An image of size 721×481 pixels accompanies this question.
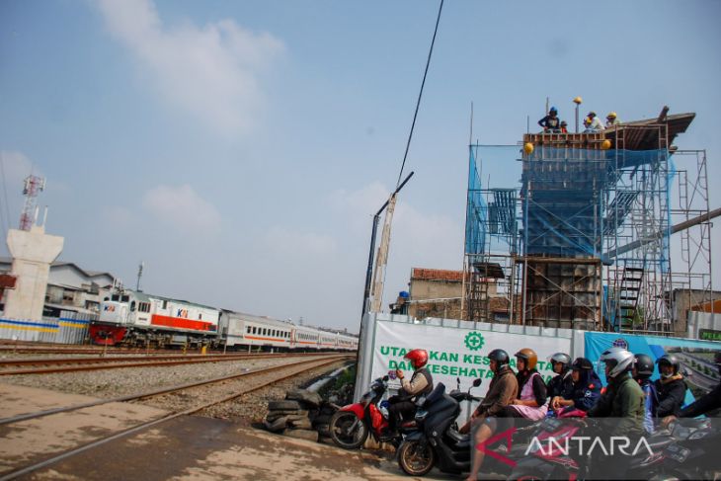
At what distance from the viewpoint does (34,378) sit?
11836 millimetres

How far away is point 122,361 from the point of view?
1878cm

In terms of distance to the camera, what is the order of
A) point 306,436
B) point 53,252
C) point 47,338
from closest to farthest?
point 306,436 → point 47,338 → point 53,252

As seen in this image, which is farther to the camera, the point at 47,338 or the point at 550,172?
the point at 47,338

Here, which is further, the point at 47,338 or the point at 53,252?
the point at 53,252

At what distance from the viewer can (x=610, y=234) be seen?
18.0 meters

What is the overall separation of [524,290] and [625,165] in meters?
5.55

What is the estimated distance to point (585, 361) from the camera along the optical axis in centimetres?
639

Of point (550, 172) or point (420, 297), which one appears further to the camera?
point (420, 297)

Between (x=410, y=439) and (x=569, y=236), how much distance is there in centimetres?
1363

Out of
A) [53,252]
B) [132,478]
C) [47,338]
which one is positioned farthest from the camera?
[53,252]

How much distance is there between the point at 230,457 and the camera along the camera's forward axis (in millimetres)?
6180

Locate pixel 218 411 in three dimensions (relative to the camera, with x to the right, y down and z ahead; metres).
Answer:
(-2.64, 3.19, 9.82)

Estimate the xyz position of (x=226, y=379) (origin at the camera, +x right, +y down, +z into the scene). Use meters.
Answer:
(-4.05, 4.21, 15.91)

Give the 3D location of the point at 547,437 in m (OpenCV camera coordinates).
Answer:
(1.79, 1.88, 5.04)

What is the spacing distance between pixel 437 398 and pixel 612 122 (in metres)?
17.1

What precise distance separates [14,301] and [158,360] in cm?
2169

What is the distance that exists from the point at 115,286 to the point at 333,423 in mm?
47941

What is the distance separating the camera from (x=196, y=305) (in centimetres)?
3794

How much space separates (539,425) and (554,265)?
49.2ft

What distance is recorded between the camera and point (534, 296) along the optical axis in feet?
63.3

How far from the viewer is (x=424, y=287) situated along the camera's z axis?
43344mm

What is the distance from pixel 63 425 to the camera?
6.76 m
